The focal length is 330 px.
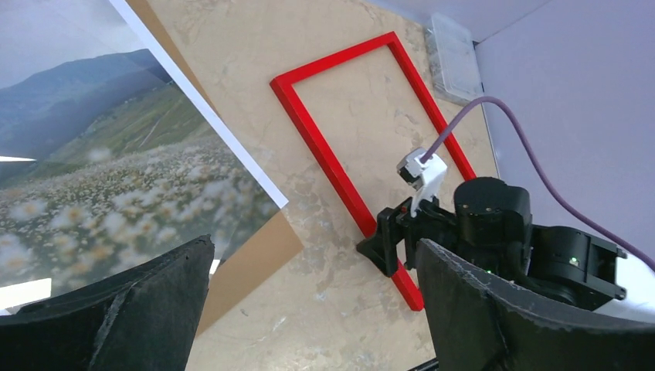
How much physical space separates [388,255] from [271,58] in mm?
346

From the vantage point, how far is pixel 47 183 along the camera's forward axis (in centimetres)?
32.3

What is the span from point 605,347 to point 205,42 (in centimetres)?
51.8

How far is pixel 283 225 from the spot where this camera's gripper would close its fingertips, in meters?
0.315

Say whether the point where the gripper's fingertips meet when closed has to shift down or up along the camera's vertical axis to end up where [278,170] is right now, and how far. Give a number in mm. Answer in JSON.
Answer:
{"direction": "up", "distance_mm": 50}

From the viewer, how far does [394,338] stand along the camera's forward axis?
1.714 feet

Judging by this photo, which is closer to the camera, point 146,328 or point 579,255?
point 146,328

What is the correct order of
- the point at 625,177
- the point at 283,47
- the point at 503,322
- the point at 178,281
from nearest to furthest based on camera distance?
the point at 503,322, the point at 178,281, the point at 283,47, the point at 625,177

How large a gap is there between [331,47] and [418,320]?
502 mm

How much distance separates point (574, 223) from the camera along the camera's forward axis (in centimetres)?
74.6

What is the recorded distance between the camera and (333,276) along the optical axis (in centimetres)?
48.6

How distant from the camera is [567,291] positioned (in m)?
0.317

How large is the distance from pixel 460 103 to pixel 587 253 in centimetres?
53.0

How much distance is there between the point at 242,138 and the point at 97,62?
0.597 feet

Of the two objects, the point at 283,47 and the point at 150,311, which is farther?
the point at 283,47

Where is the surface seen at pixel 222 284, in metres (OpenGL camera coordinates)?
(-0.131, -0.113, -0.392)

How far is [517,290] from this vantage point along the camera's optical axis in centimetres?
8.9

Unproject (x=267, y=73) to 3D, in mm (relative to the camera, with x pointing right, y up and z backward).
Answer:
(-99, 176, -506)

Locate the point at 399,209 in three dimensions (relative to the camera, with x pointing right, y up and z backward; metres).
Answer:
(0.085, -0.026, -0.420)

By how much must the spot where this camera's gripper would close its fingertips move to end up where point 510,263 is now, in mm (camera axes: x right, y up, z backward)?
(192, -54, -192)

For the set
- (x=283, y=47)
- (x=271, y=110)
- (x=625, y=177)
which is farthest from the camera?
(x=625, y=177)

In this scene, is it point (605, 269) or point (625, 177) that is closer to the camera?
point (605, 269)

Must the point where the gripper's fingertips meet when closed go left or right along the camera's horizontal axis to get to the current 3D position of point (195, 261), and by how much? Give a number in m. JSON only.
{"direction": "left", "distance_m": 0.044}

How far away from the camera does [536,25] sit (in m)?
0.818

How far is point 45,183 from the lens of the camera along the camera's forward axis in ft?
1.057

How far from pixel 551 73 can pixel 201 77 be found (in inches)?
31.17

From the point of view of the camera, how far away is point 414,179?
15.61 inches
